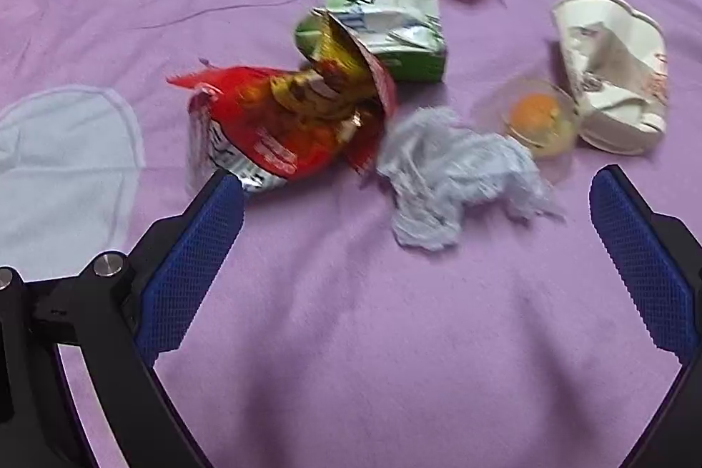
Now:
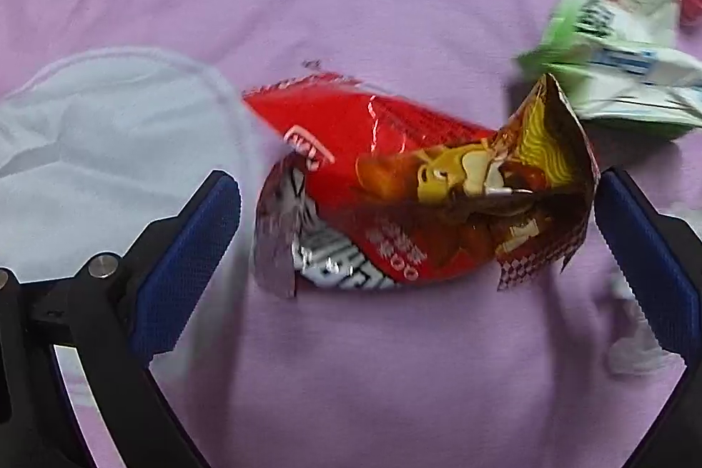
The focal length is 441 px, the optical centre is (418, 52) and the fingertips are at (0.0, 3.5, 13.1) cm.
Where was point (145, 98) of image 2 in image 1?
[70, 114]
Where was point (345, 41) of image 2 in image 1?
[193, 56]
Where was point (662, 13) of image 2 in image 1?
out of view
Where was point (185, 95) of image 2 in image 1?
[95, 107]
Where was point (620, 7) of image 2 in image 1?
out of view
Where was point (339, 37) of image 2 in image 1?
[190, 54]
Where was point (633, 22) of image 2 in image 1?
[394, 0]
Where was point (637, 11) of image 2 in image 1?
out of view
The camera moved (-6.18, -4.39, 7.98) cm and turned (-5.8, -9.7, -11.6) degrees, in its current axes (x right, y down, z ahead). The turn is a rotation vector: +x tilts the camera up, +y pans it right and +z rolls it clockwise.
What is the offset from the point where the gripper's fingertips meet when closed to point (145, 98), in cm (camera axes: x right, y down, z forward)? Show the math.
Same point in image 1: (70, 114)
Lens distortion: too large to triangulate
Depth: about 16.1 cm
Right of the camera: about -11.6 cm
Down from the camera: about 2.0 cm
Offset = (right, down, depth) - fingertips = (-11.6, 2.0, 16.1) - (0.0, 3.5, 13.1) = (-11.6, -1.5, 3.0) cm
Between the fingers? no
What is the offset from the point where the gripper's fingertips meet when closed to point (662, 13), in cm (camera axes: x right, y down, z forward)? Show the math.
Same point in image 1: out of view, so can't triangulate
Depth: about 19.3 cm
Right of the camera: about 12.0 cm
Down from the camera: about -1.9 cm
Offset = (right, down, depth) - fingertips = (12.0, -1.9, 19.3) - (0.0, 3.5, 13.1) = (12.0, -5.4, 6.2) cm
Between the fingers? no
